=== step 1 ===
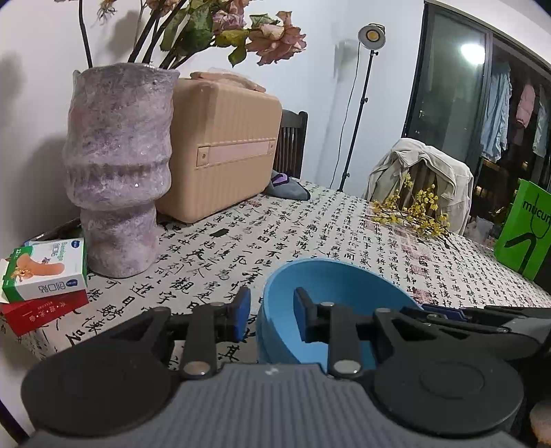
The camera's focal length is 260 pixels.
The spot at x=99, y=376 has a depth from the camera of 46 mm.
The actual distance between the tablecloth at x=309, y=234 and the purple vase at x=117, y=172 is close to 361 mm.
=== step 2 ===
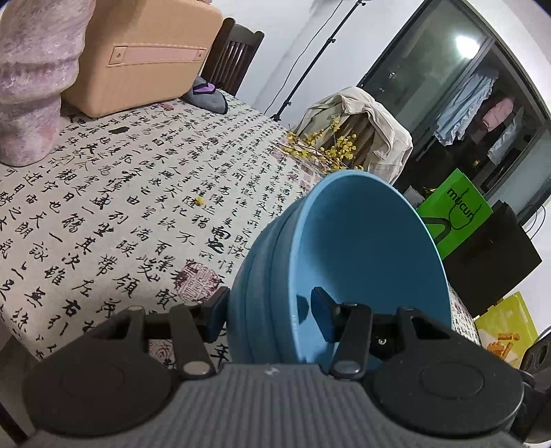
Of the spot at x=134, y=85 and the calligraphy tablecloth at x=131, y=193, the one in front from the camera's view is the calligraphy tablecloth at x=131, y=193.
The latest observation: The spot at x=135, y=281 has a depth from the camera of 230 mm.
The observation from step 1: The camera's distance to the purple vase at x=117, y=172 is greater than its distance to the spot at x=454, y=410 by 184 mm.
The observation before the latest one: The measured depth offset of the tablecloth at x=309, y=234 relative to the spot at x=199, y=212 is 72 mm.
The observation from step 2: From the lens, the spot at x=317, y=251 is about 188 mm away.
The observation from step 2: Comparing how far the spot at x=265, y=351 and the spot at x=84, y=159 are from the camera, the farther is the spot at x=84, y=159.
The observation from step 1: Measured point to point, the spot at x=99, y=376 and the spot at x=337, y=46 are 2046 mm apart.
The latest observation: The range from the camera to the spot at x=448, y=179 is 685 mm.
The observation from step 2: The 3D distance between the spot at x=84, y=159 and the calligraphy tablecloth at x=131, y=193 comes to 96 mm.
